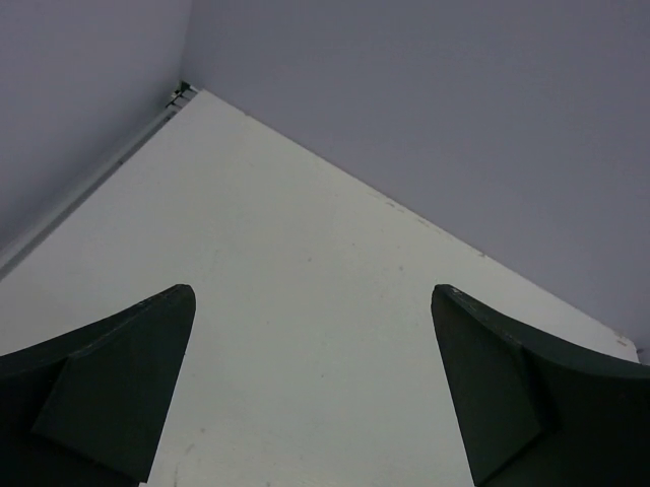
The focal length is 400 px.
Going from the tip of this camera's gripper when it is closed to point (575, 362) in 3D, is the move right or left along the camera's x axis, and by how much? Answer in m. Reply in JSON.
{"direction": "right", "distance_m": 0.051}

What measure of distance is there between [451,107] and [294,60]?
0.27m

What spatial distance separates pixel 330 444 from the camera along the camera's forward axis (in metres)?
0.46

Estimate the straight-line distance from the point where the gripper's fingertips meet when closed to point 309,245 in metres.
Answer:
0.47

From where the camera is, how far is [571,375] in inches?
2.54

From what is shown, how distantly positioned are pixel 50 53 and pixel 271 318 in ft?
1.22

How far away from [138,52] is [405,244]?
50.6 centimetres

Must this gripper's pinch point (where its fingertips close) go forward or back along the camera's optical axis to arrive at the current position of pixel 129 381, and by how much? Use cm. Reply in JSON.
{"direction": "back", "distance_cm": 4.8}

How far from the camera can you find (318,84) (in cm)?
67.2

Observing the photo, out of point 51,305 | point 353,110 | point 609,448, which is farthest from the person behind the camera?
point 353,110

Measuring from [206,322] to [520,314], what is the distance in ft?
1.88

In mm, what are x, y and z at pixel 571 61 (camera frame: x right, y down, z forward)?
(343, -264, 552)

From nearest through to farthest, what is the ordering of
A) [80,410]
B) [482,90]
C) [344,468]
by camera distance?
[80,410]
[344,468]
[482,90]

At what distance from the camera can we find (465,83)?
0.61 m

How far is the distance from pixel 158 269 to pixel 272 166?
0.894 ft

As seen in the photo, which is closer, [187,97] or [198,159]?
[198,159]

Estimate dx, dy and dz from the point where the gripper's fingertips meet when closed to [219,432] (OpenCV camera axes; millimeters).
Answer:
(-109, 180, 272)

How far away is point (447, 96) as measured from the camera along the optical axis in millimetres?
632

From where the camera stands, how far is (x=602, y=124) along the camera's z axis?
601 mm

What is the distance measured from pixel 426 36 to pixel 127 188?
0.48m

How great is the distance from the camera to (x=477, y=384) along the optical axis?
0.11 meters

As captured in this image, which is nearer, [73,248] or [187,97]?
[73,248]

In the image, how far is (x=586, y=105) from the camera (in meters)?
0.59

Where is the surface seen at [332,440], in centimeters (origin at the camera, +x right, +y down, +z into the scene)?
(0.6, 22.7, 46.7)

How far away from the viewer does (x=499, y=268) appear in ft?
2.59

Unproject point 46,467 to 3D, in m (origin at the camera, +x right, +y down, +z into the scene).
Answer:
(-0.053, 0.041, 0.074)

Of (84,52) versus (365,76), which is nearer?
(84,52)
